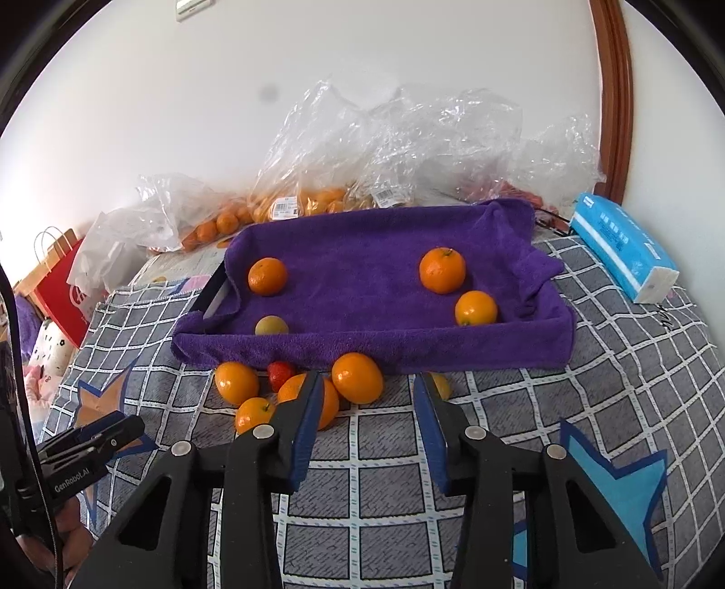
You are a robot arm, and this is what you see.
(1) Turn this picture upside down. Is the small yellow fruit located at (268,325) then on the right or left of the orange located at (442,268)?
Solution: Right
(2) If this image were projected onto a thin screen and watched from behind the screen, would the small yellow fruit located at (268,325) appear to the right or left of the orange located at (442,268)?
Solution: Right
